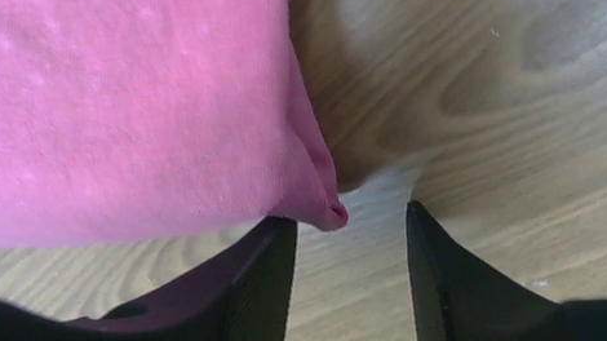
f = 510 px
1. lateral delta fingertips to the pink cloth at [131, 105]
A rough figure will do.
Left 55 mm
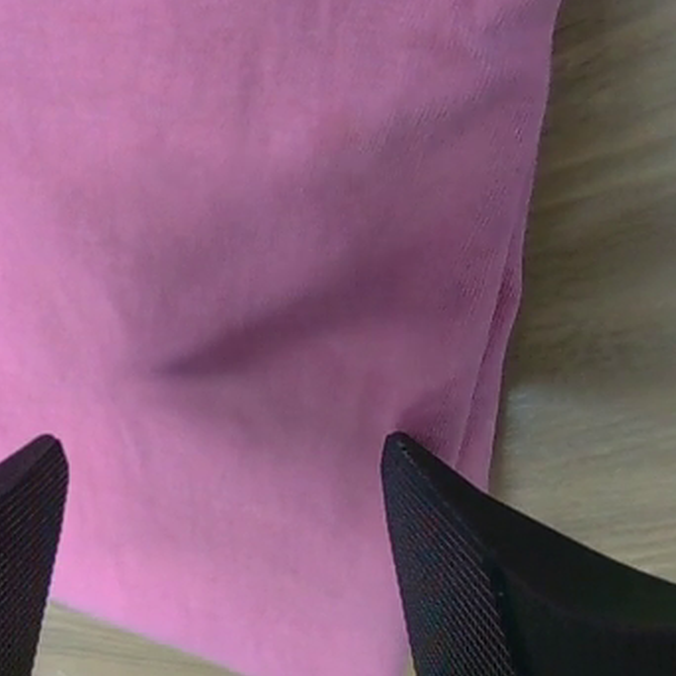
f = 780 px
2. lateral delta fingertips to the pink cloth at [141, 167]
A rough figure will do.
Left 13 mm
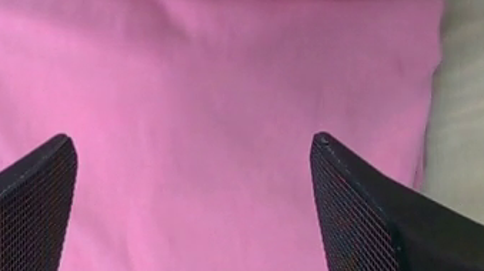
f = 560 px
3. lateral delta fingertips to the pink cloth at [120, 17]
A rough figure will do.
Left 31 mm
